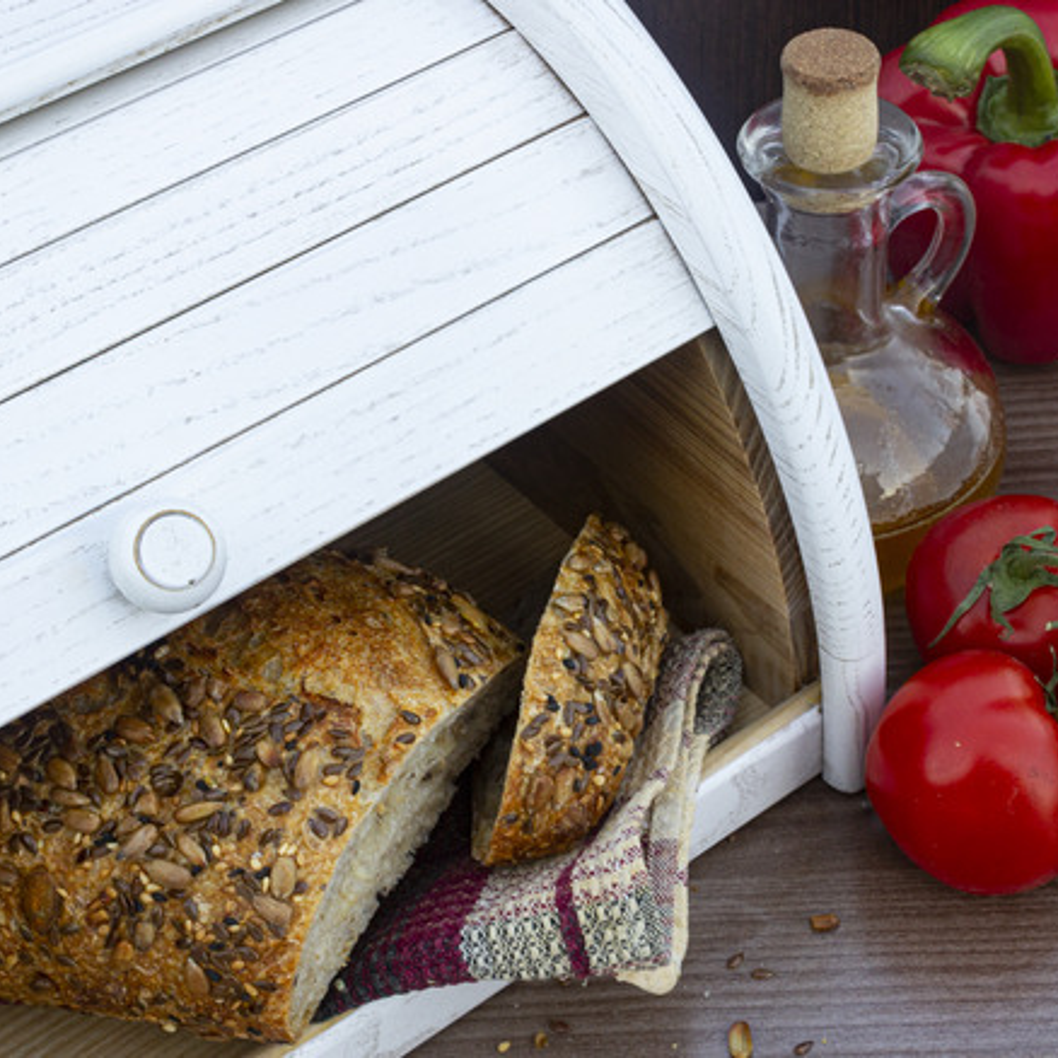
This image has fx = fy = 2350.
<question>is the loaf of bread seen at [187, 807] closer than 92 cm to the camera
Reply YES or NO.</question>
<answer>YES</answer>
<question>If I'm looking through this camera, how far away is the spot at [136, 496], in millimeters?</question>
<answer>~560 mm</answer>
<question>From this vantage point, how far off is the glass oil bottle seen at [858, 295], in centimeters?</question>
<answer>~72 cm</answer>
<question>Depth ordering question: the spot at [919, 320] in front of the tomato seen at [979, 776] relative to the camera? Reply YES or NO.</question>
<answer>NO</answer>
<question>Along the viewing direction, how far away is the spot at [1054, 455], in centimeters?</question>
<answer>~81 cm</answer>
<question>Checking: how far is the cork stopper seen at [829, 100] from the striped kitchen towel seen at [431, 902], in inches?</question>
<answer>~10 in</answer>
